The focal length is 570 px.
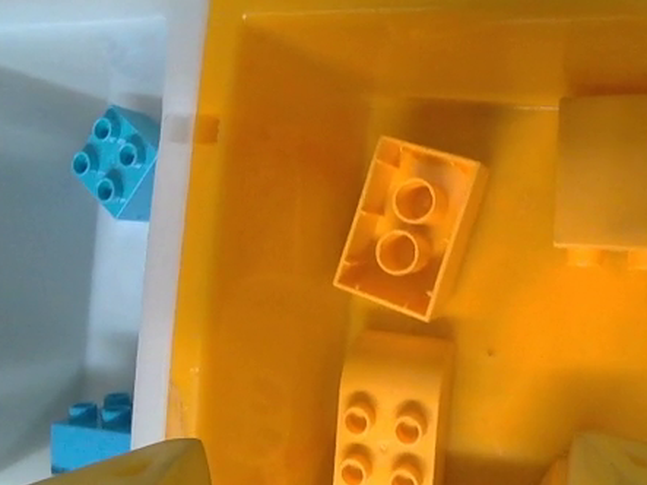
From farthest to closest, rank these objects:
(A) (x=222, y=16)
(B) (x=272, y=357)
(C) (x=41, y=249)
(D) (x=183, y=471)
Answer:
(C) (x=41, y=249), (B) (x=272, y=357), (A) (x=222, y=16), (D) (x=183, y=471)

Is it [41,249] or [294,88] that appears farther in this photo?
[41,249]

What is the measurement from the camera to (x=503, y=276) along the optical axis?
17.4 centimetres

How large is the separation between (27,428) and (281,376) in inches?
5.07

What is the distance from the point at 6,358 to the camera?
0.727 ft

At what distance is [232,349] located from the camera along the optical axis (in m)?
0.142

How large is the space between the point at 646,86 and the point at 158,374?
13.7cm

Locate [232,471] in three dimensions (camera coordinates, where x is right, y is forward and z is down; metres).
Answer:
(-0.023, 0.147, 0.058)

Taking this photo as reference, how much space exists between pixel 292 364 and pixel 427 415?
0.137ft

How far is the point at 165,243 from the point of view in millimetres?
137

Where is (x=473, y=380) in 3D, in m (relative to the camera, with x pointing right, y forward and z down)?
(0.048, 0.177, 0.044)

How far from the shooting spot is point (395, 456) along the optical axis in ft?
0.545

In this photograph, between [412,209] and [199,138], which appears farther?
[412,209]

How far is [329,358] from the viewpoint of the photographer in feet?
0.603

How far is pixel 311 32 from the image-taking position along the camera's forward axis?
131 mm

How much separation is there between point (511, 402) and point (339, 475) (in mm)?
57

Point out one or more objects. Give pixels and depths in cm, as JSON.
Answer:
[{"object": "white bin", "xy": [27, 216], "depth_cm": 22.3}]

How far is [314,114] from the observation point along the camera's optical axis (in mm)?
161
